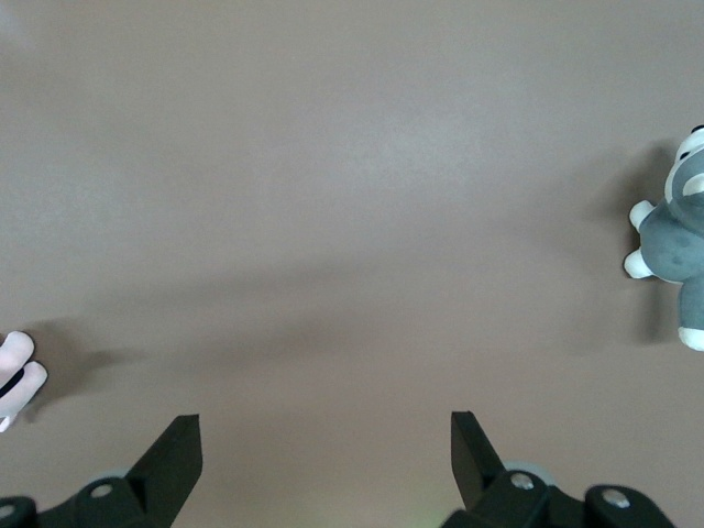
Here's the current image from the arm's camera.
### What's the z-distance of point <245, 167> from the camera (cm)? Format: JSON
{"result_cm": 60.6}

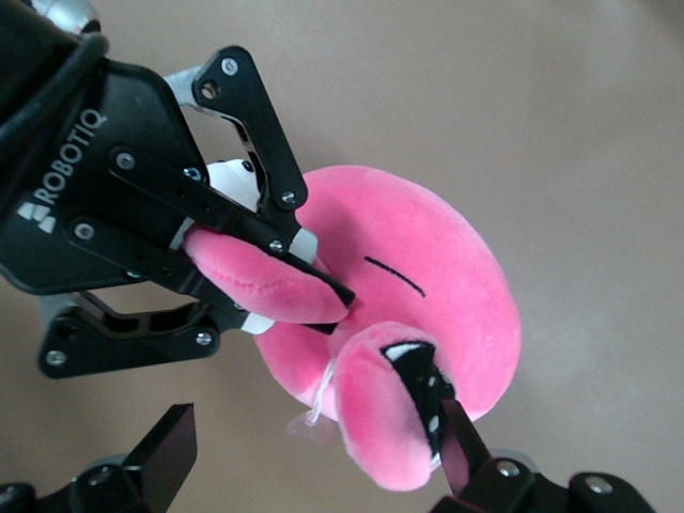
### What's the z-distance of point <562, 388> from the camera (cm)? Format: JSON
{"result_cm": 51.5}

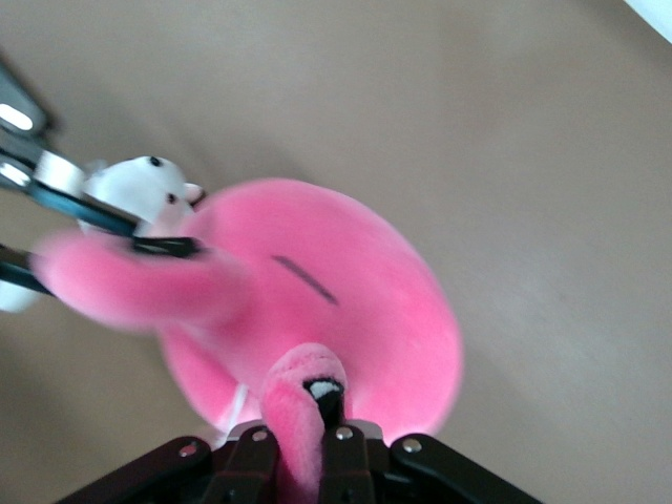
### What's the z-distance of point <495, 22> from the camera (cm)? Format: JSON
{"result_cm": 48.8}

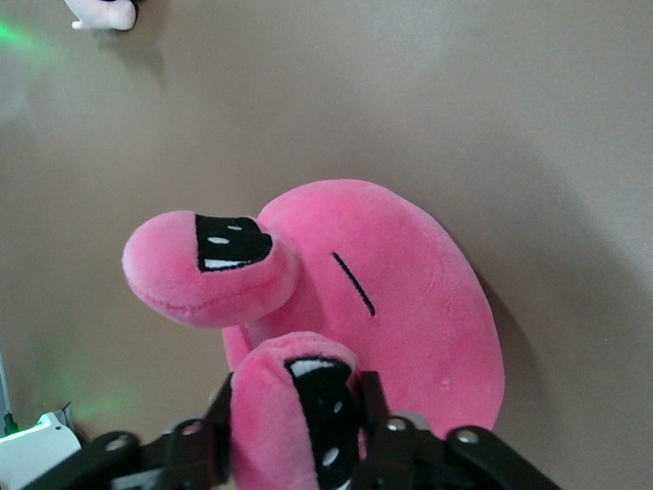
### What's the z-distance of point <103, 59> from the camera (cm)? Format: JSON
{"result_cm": 55.9}

